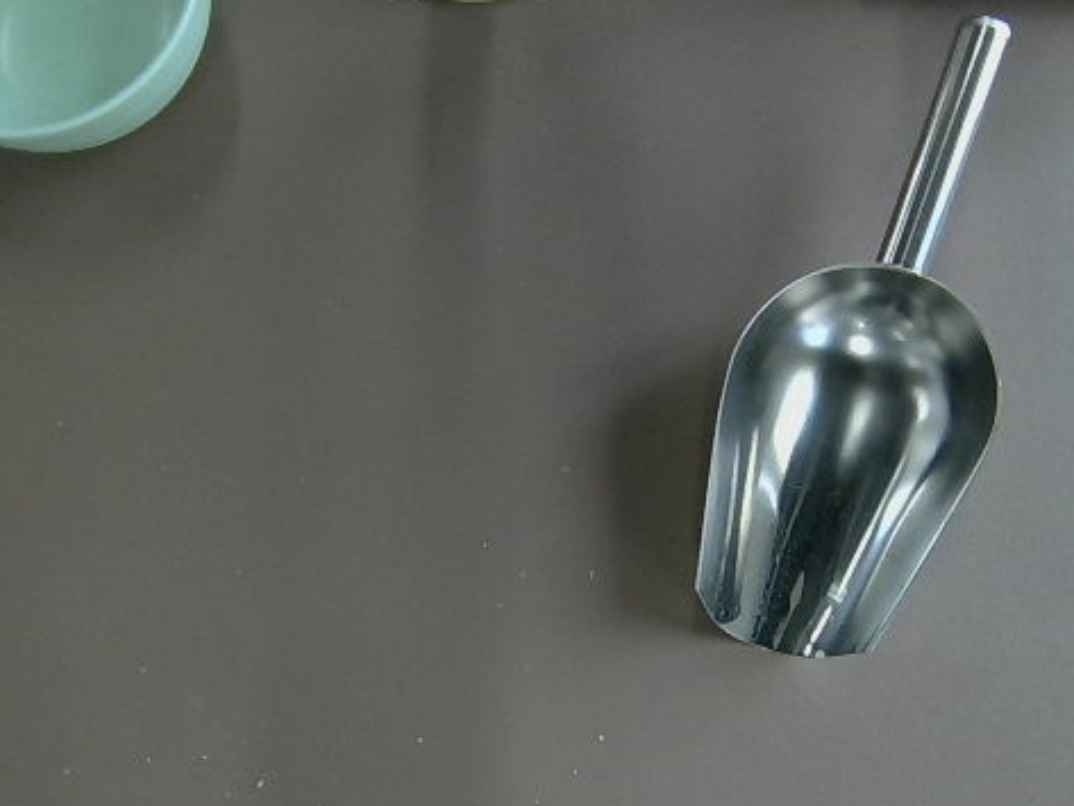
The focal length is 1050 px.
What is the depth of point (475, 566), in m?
0.413
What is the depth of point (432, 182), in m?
0.428
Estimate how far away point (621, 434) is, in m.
0.415
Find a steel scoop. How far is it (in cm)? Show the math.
Pixel: (843, 473)
Edge pixels: (787, 288), (998, 394)
Apparent span = √((998 - 787)² + (394 - 288)²) = 236 px
True span ≈ 8.3 cm
Depth = focal length × true span / apparent span = 1050 × 8.3 / 236 = 36.9 cm
